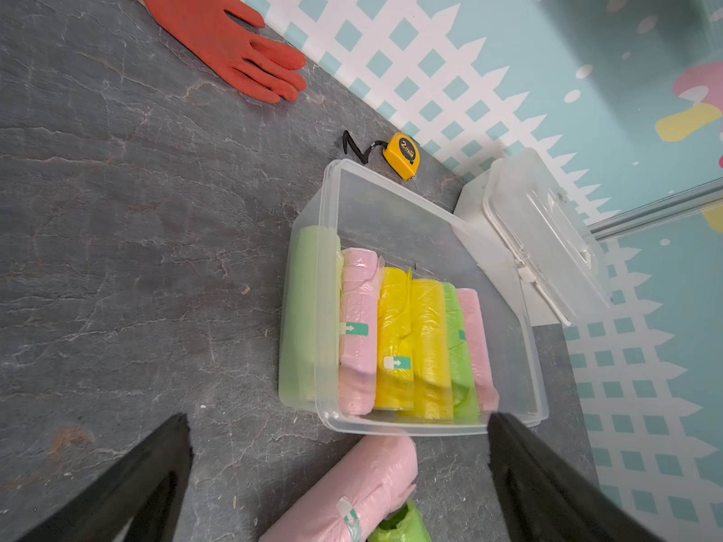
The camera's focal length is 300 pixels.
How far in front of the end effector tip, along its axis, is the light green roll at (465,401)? 0.162 m
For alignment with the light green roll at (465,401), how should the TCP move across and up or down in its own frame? right 0.137 m; down 0.179 m
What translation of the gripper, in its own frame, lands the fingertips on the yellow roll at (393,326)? right 0.056 m; down 0.095 m; forward 0.173 m
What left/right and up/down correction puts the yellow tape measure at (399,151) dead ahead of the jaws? right 0.094 m; up 0.024 m
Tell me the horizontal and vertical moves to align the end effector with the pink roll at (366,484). right 0.023 m; down 0.157 m
